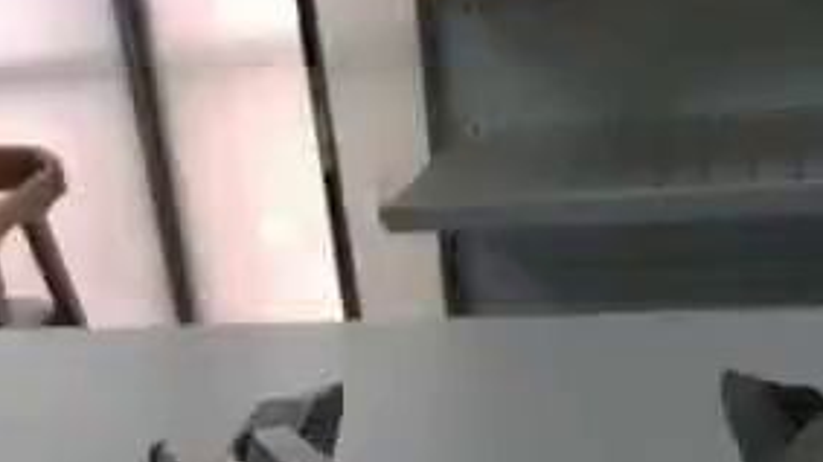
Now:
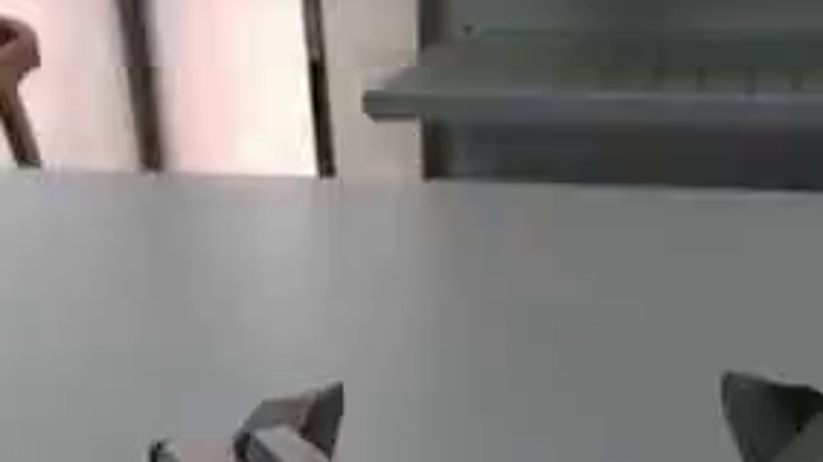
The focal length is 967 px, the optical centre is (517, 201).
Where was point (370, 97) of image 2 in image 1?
[386, 211]
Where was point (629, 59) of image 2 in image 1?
[634, 152]
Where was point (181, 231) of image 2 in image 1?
[218, 389]
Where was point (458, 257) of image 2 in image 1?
[478, 402]
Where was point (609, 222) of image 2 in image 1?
[619, 353]
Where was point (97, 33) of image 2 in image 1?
[119, 155]
